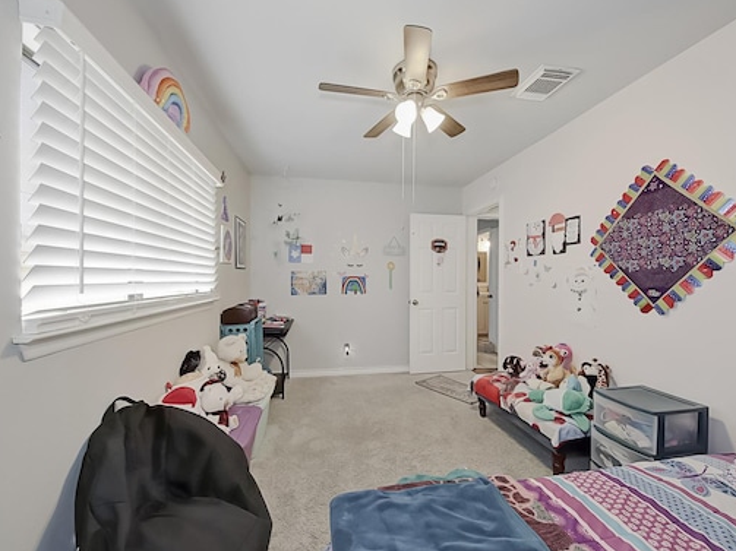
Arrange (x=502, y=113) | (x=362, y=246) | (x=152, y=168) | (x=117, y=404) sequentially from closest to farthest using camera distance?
(x=117, y=404) < (x=152, y=168) < (x=502, y=113) < (x=362, y=246)

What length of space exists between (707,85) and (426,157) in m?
2.07

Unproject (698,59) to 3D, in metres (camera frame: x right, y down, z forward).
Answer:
(1.80, -1.18, 1.73)

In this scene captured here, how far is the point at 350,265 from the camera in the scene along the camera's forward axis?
4.16 m

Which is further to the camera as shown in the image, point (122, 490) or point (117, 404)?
point (117, 404)

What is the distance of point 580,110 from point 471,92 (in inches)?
51.4

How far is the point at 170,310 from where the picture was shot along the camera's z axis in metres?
1.79

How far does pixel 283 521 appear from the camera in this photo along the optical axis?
5.41 feet

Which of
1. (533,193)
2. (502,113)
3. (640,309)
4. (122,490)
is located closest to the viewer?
(122,490)

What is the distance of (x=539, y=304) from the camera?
9.75 ft

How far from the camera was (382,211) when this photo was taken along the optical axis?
4.25 m

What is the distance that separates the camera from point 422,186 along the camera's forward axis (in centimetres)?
437

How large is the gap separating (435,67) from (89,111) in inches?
62.0

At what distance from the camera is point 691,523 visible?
982 mm

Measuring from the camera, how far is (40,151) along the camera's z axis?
95cm

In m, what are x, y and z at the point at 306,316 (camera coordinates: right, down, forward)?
(-0.78, 0.53, 4.09)

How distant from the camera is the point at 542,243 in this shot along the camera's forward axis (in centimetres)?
294

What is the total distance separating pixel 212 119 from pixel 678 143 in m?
3.16

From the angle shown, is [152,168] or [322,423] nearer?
[152,168]

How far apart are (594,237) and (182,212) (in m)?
2.89

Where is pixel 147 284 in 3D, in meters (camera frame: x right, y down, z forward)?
(-1.09, 0.05, 1.58)

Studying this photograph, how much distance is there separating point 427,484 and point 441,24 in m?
2.08

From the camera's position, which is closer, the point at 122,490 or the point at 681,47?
the point at 122,490
